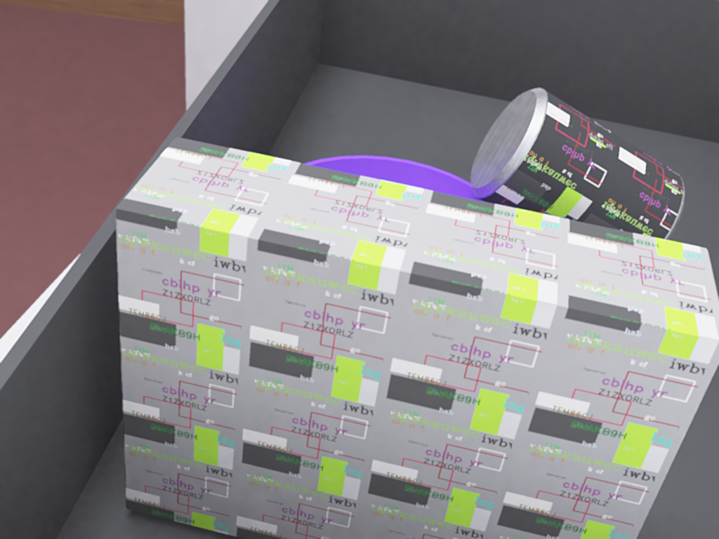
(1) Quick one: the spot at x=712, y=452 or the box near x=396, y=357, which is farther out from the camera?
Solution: spot at x=712, y=452
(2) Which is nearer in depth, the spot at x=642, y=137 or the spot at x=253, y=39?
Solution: spot at x=253, y=39
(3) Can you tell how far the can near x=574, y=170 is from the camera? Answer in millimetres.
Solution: 512
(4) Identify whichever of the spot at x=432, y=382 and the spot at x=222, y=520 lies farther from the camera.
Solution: spot at x=222, y=520
